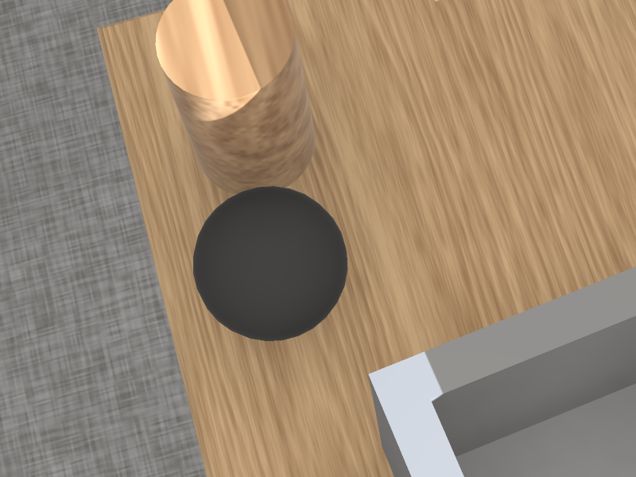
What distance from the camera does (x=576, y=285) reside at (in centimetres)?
42.0

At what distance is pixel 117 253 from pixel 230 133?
920mm

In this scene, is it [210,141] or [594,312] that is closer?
[594,312]

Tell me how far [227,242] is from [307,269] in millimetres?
22

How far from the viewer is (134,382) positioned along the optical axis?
1.259 metres

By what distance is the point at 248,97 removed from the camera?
0.379 metres

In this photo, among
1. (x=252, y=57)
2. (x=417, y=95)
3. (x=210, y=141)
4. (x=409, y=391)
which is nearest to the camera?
(x=409, y=391)

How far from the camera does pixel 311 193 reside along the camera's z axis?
1.435ft

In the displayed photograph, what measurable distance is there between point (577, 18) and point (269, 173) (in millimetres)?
109

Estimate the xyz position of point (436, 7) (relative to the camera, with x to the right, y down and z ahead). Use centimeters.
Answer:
(3.7, -7.2, 45.6)

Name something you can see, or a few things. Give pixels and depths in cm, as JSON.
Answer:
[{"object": "ball", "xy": [270, 263], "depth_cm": 38.6}]

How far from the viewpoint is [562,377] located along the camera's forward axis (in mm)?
366

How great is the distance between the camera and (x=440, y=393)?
336mm

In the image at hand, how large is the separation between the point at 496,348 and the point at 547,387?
37 mm

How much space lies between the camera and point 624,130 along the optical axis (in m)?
0.436

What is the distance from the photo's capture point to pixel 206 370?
16.56 inches

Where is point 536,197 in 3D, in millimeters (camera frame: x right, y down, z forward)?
(64, -12, 431)

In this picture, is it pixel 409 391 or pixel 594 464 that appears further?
pixel 594 464
